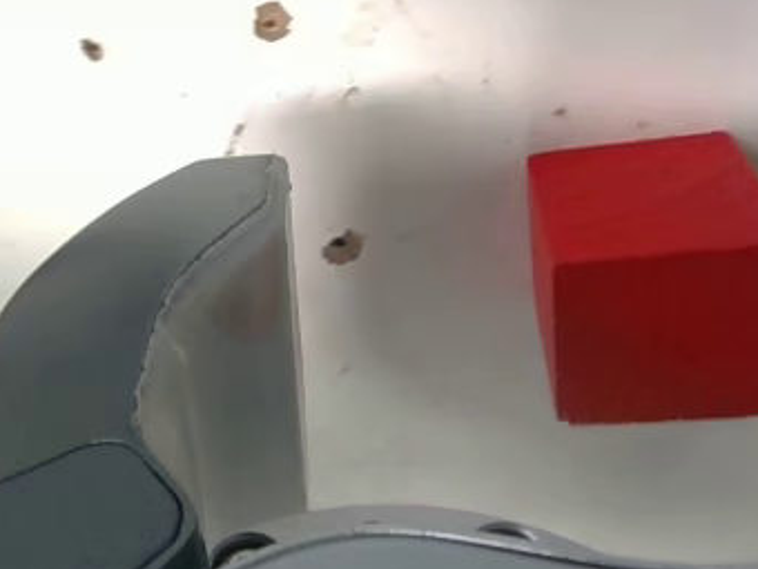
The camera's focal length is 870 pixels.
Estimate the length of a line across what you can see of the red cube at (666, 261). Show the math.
True span ≈ 5.4 cm
Endpoints: (657, 139), (678, 421)
Span in the image = sqrt((678 - 657)^2 + (421 - 139)^2) = 283 px
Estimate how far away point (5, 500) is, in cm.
7.2
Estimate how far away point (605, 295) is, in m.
0.146
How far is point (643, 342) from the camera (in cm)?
15.0
